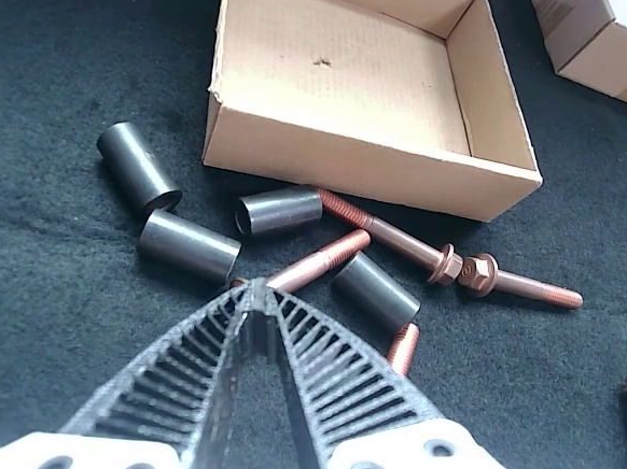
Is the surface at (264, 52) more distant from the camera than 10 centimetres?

yes

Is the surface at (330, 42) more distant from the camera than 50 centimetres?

no

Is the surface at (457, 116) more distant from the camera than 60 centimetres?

no

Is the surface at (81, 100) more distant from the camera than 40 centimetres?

no

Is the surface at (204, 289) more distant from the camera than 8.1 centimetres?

yes

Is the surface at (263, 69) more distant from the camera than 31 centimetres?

no

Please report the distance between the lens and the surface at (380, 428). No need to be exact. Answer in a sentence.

I'd say 8 centimetres.

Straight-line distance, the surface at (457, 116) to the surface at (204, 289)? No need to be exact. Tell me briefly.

Approximately 19 centimetres.

